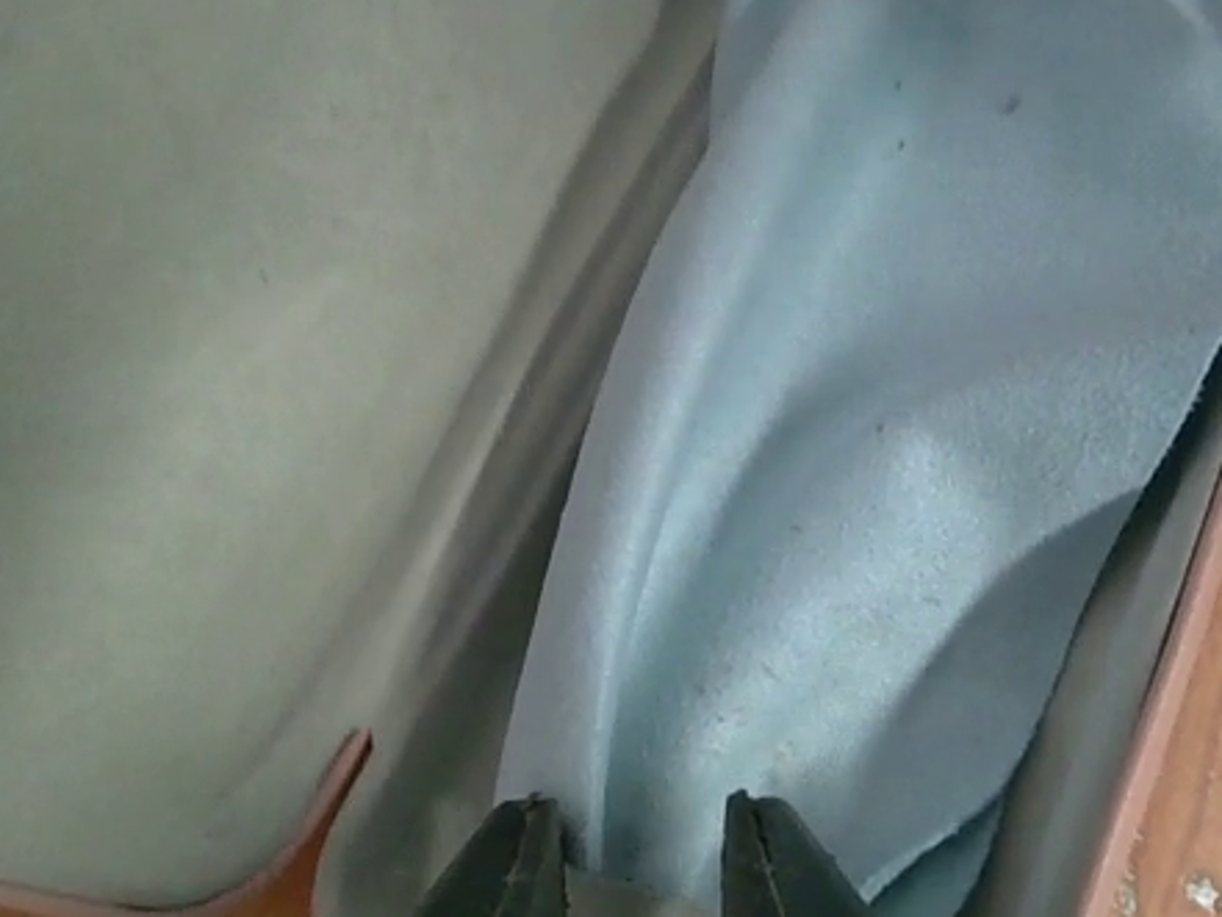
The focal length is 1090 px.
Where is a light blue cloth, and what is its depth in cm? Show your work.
Pixel: (915, 358)
Opposite edges: (638, 288), (1163, 454)
Size in pixels = √((1163 - 638)² + (454 - 288)²) = 551 px
True size ≈ 5.5 cm
Depth = focal length × true size / size in pixels = 1090 × 5.5 / 551 = 10.9 cm
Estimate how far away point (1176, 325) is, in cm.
10.7
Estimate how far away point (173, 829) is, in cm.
11.6
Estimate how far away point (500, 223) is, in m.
0.139
